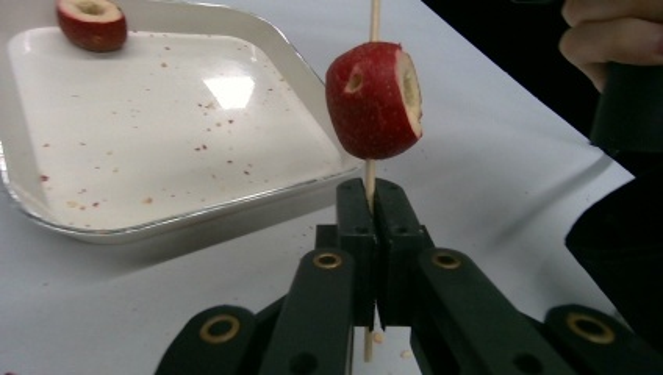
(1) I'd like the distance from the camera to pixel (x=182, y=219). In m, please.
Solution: 0.120 m
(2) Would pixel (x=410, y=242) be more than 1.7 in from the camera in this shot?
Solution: yep
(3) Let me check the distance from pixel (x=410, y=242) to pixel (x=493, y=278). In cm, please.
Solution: 13.6 cm
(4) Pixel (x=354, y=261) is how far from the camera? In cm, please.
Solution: 7.0 cm
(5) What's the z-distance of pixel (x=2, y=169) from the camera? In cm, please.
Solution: 10.5 cm
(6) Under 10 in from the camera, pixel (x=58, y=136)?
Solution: yep
